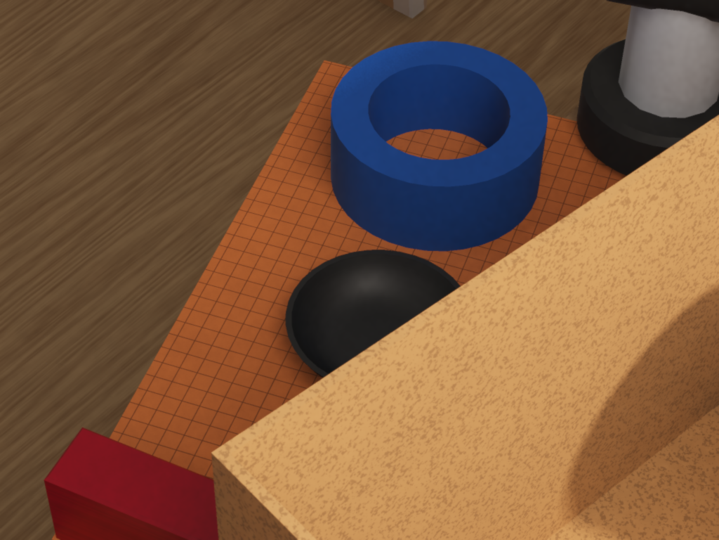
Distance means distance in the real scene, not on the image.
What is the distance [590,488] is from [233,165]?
56.13 inches

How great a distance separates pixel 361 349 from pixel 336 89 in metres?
0.153

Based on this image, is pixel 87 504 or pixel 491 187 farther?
pixel 491 187

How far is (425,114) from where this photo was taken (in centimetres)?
93.6

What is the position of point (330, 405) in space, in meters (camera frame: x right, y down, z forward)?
(-0.010, 0.044, 0.543)

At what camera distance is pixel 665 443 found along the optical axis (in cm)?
78.9

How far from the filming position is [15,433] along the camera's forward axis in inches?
72.43

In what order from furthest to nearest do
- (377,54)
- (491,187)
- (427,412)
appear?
1. (377,54)
2. (491,187)
3. (427,412)

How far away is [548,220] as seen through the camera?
0.896m

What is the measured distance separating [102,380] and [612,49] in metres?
1.077

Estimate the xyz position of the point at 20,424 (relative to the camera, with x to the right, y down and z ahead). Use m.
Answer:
(-0.378, 0.172, 1.848)

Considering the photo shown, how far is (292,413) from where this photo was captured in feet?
1.737

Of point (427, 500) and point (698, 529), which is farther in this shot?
point (698, 529)

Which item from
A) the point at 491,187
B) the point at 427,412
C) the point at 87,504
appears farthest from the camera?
the point at 491,187

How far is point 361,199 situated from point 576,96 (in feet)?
4.614

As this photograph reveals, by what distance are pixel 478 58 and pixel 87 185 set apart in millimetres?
1263

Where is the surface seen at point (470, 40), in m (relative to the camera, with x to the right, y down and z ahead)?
(0.156, -0.320, 2.314)

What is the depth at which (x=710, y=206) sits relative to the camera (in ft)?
2.172

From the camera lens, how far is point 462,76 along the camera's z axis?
0.912m

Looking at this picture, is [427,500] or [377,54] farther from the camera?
[377,54]

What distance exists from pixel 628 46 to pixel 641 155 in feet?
0.194

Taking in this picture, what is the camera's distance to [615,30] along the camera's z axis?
233.3 cm

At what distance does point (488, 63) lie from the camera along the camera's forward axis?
91.0 cm
